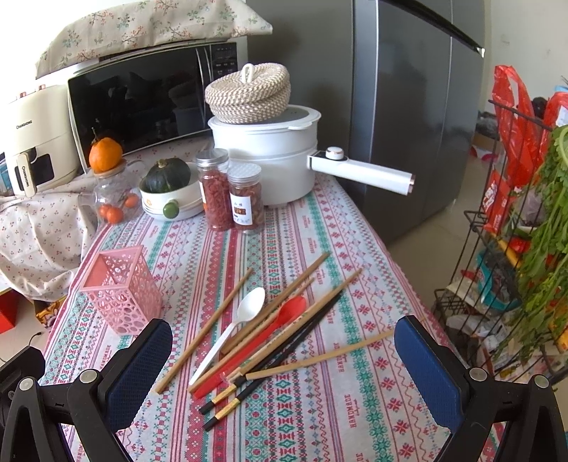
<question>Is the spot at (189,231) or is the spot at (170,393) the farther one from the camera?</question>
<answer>the spot at (189,231)</answer>
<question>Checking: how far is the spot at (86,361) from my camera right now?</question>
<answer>about 10.0 inches</answer>
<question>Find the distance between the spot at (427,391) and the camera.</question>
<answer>about 2.8 inches</answer>
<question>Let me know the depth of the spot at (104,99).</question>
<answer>about 17.4 inches</answer>
